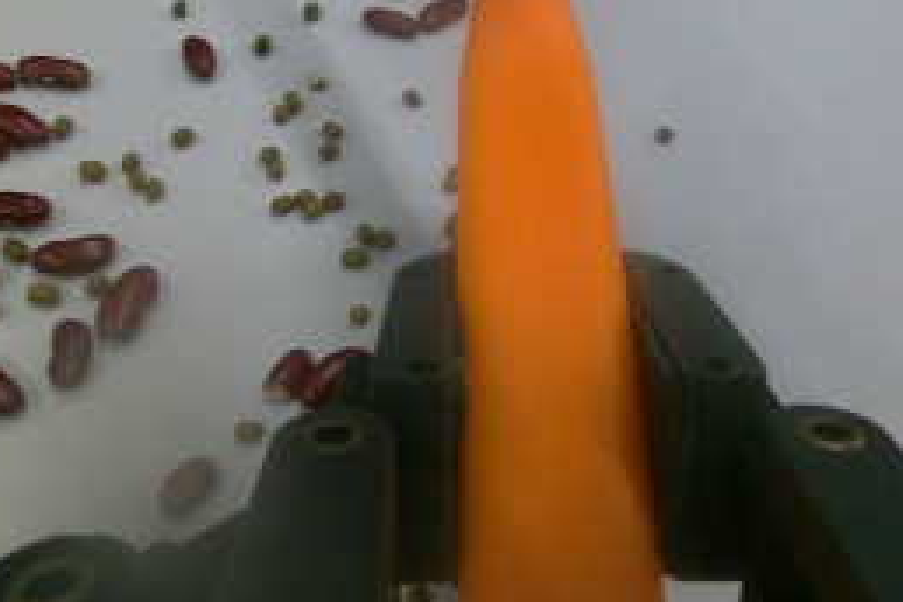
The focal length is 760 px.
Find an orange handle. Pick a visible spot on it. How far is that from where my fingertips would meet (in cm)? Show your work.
Where the fingertips would meet: pixel (531, 316), depth ≈ 11.2 cm
Orange handle: pixel (544, 288), depth ≈ 8.7 cm
Forward = object depth − fingertip depth = 8.7 − 11.2 = -2.5 cm
Right of the fingertips ≈ -0.1 cm
Down from the fingertips ≈ -0.5 cm
Total distance = √(forward² + right² + down²) = √((-2.5)² + (-0.1)² + (-0.5)²) = 2.6 cm
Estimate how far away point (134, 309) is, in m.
0.15
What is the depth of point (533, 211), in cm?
8.8
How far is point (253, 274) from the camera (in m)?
0.17
